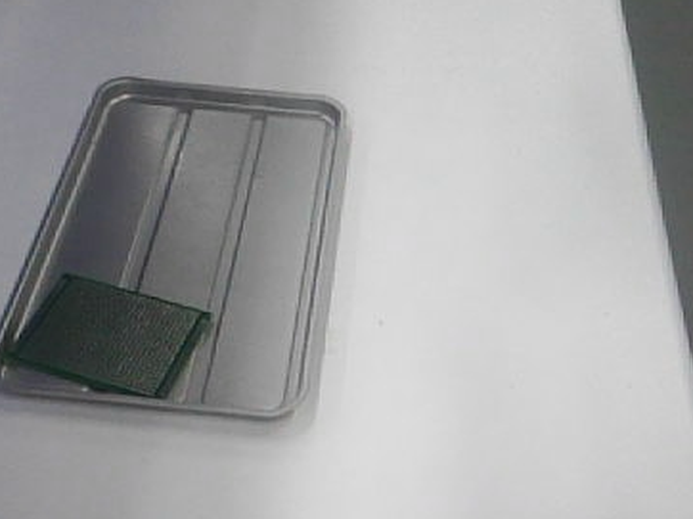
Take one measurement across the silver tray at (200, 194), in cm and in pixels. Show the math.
Actual size ≈ 14.8 cm
Opposite edges: (39, 232), (330, 262)
Size in pixels = √((330 − 39)² + (262 − 232)²) = 293 px
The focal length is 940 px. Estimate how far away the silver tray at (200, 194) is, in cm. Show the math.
Depth = focal length × actual size / size in pixels = 940 × 14.8 / 293 = 47.5 cm
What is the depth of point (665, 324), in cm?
45.8
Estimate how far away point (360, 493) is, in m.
0.398
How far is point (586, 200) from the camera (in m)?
0.513
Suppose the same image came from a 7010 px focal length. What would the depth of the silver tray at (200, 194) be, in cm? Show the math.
Depth = focal length × actual size / size in pixels = 7010 × 14.8 / 293 = 354.1 cm
